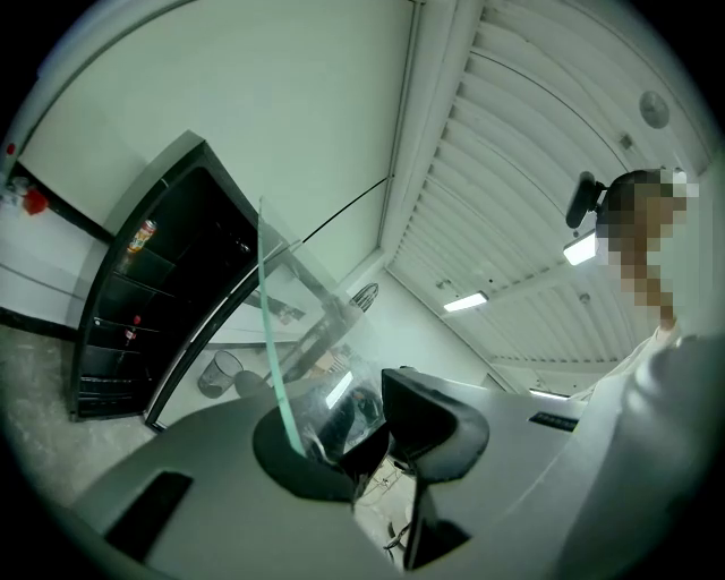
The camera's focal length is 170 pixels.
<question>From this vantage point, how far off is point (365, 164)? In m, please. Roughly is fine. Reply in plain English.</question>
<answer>It's roughly 1.3 m from the lens.</answer>
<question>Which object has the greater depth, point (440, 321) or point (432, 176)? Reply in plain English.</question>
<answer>Point (440, 321) is further.</answer>
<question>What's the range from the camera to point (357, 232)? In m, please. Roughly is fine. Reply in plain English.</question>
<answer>Roughly 2.2 m.</answer>
